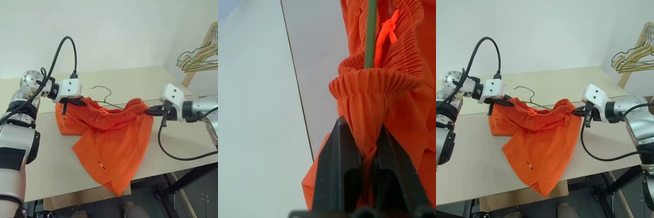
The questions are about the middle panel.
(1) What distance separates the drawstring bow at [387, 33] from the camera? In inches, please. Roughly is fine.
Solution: 4
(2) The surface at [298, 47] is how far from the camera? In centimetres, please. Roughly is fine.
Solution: 38
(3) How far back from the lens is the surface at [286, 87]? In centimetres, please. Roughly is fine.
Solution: 37
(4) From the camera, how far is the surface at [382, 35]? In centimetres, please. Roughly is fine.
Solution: 10
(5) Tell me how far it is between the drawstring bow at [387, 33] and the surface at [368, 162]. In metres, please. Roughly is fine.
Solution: 0.08
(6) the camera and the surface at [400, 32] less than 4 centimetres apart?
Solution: Nope.
